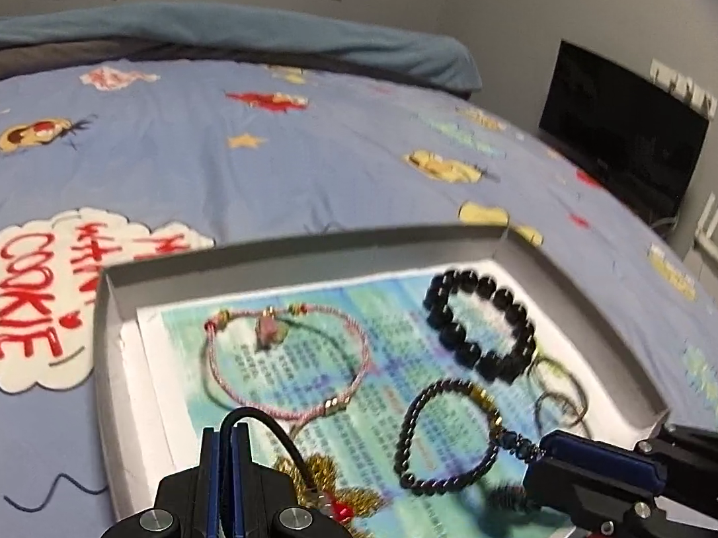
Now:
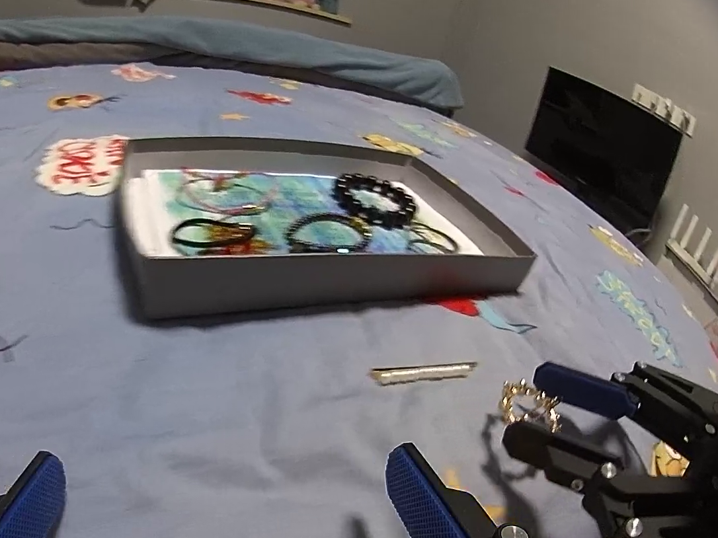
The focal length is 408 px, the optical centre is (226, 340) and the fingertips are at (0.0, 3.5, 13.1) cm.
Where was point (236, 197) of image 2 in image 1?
[298, 361]
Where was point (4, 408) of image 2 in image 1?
out of view
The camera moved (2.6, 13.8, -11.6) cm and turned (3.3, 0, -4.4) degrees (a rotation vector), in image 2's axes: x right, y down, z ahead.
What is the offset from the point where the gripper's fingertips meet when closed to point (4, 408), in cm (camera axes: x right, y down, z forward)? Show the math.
In image 1: out of view, so can't triangulate
Depth by eye ≈ 14.1 cm
Right of the camera ≈ -8.6 cm
Down from the camera ≈ 2.7 cm
Offset = (right, down, depth) − fingertips = (-8.6, 2.7, 14.1) − (0.0, 3.5, 13.1) = (-8.6, -0.8, 1.0) cm
Between the fingers? no
